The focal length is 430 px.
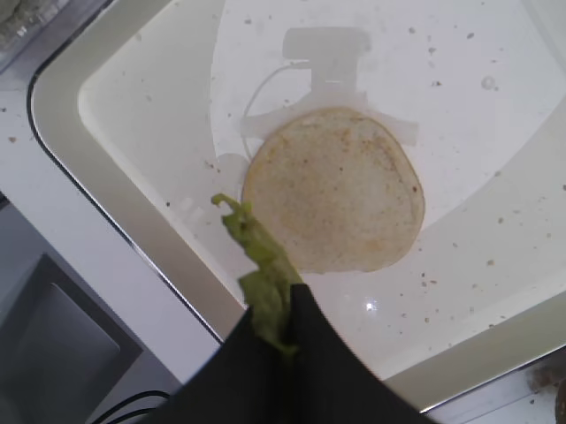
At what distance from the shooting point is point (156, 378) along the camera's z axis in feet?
1.423

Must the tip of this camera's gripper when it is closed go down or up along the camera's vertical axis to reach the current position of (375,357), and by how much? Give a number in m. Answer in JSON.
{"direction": "down", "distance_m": 0.061}

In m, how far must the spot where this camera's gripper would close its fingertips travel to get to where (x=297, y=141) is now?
0.106

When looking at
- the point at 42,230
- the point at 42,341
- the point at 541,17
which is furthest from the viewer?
the point at 42,341

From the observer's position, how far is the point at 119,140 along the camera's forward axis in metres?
0.228

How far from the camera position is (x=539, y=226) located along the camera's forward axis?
22.0cm

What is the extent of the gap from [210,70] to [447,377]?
0.207 metres

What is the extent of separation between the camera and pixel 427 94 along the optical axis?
0.671 ft

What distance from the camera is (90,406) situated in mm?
415

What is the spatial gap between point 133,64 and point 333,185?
11.5 centimetres

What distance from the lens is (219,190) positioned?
231 millimetres

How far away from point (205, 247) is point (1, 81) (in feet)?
0.427

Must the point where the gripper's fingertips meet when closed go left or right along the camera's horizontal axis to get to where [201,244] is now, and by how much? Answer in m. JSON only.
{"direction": "left", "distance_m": 0.047}

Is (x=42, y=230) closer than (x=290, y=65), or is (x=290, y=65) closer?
(x=290, y=65)

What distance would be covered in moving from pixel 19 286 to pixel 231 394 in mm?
446

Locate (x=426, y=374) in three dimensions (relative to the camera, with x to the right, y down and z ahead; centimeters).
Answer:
(8.1, 10.1, 24.9)

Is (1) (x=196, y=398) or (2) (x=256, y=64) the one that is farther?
(2) (x=256, y=64)

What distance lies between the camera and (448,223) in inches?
8.83

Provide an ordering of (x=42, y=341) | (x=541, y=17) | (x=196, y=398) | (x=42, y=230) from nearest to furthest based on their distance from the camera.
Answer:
(x=196, y=398), (x=541, y=17), (x=42, y=230), (x=42, y=341)

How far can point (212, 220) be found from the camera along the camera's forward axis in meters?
0.238

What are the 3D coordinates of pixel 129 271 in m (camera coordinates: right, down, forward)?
(-0.093, 0.043, 0.258)

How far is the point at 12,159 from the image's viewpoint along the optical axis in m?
0.242

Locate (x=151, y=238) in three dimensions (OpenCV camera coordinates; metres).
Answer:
(-0.071, 0.021, 0.229)

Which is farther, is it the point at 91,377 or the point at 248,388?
the point at 91,377

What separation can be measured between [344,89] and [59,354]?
1.271ft

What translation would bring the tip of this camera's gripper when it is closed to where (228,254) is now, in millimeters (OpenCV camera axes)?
(-32, -1, 125)

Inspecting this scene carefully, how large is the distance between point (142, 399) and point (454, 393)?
0.299m
